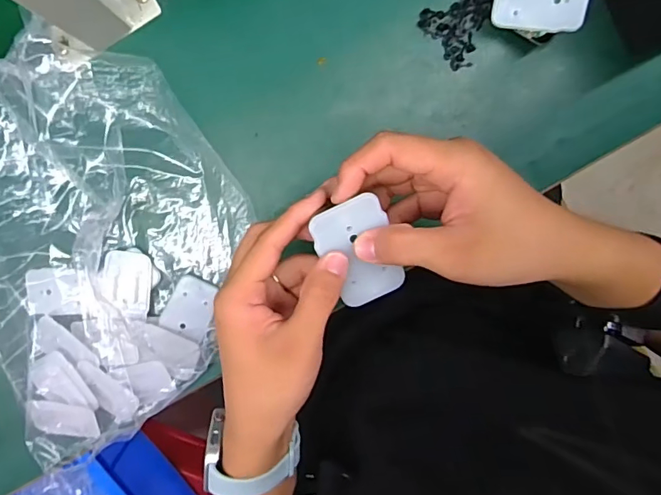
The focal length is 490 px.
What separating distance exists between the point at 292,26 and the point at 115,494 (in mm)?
597

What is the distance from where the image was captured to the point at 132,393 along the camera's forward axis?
43.9 cm

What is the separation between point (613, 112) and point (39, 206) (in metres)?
0.520

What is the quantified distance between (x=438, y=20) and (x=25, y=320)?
0.456 m

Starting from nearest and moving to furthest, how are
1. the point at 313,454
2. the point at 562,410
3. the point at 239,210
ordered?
the point at 562,410, the point at 313,454, the point at 239,210

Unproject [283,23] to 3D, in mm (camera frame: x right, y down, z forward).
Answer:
(-42, -192, 417)

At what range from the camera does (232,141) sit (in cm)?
42.3

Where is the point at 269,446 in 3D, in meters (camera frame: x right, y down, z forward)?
(-0.039, 0.123, 0.298)

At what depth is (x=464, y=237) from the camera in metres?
0.266

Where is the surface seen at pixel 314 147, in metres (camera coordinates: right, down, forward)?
(-0.016, -0.090, 0.438)

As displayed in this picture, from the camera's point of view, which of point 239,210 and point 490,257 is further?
point 239,210

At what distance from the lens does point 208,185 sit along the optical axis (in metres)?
0.431

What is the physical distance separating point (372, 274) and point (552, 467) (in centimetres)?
14.4

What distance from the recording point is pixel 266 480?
326 millimetres

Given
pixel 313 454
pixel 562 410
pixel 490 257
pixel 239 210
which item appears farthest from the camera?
pixel 239 210

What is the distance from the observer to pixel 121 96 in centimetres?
41.0

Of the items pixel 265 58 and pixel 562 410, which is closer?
pixel 562 410

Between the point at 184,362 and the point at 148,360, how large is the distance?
0.118 feet

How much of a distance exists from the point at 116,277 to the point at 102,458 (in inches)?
13.08

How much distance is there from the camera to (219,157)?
41.6cm

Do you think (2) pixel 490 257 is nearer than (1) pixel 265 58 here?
Yes

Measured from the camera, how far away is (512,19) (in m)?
0.406

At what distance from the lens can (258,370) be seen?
0.918 ft
